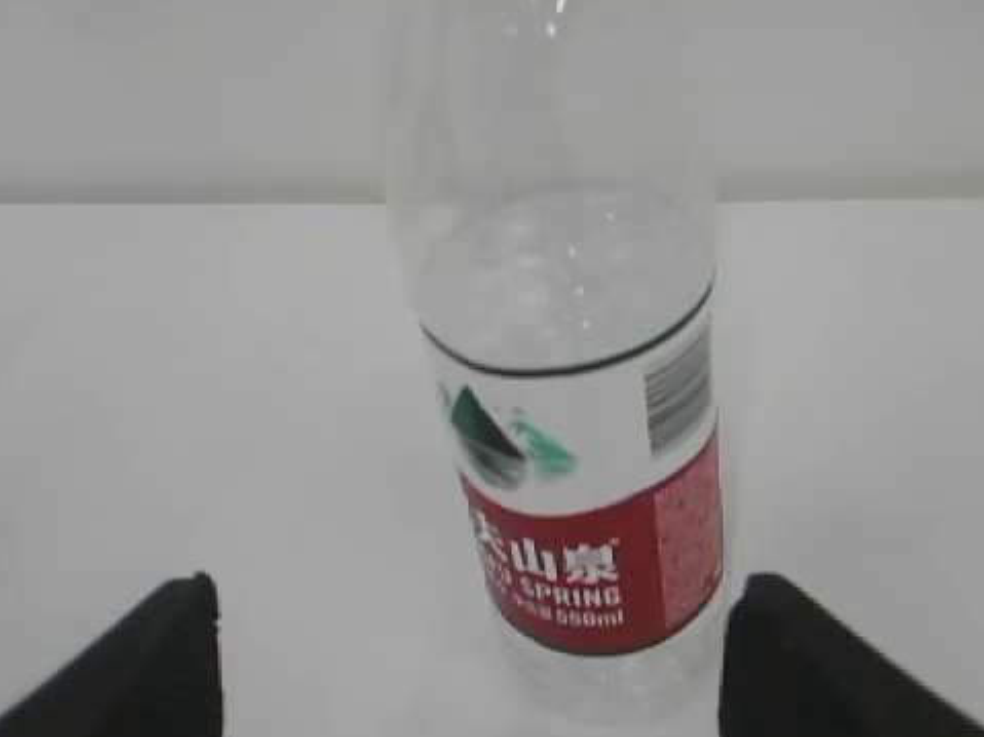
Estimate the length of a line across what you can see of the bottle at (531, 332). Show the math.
True size ≈ 5.5 cm
Endpoints: (426, 336), (710, 327)
Size in pixels = √((710 − 426)² + (336 − 327)²) = 284 px
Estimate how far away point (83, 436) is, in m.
0.396
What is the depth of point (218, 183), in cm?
53.1
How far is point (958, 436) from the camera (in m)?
0.318
